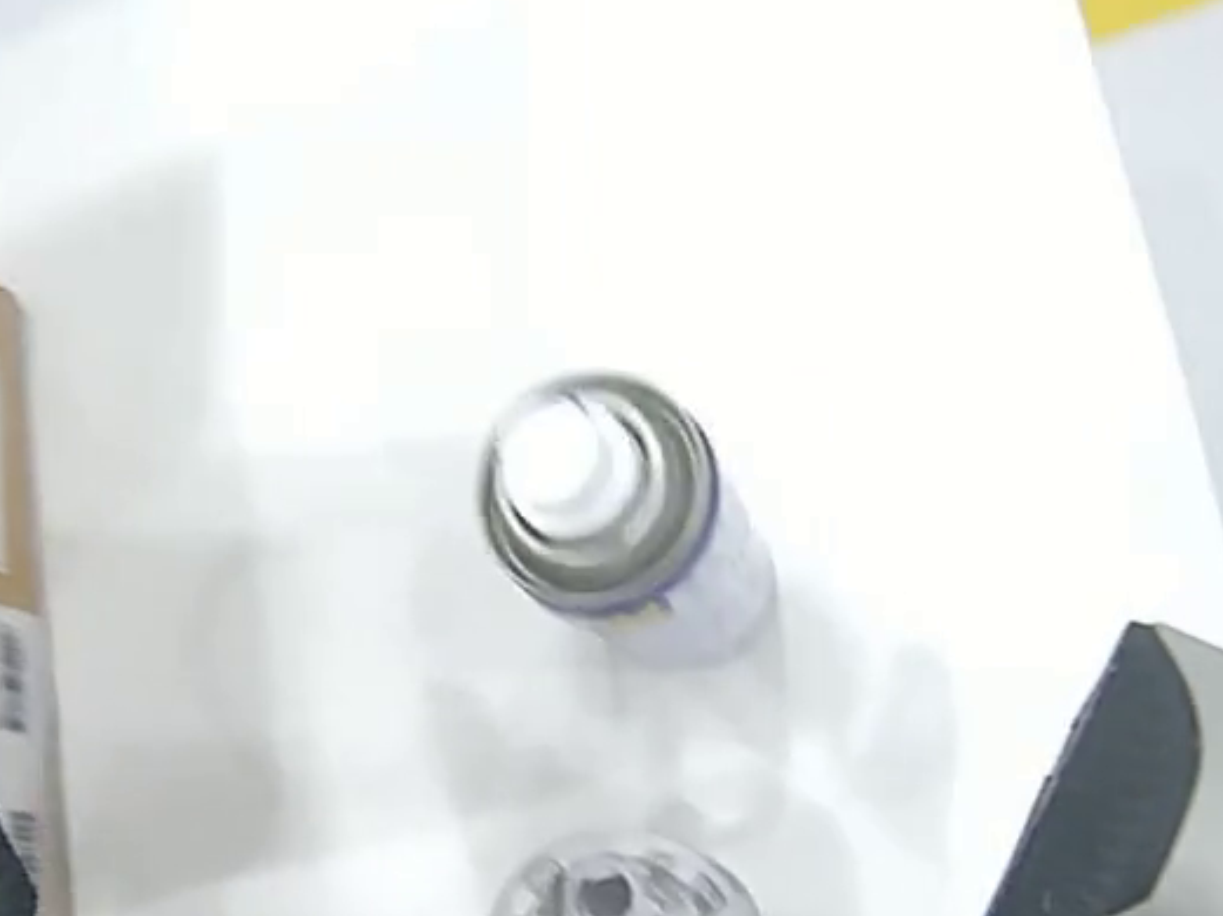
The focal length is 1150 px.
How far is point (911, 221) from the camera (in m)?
0.294
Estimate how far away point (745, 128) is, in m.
0.311
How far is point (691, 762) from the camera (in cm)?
28.9
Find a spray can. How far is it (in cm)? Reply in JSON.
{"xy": [609, 510], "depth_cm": 19.5}
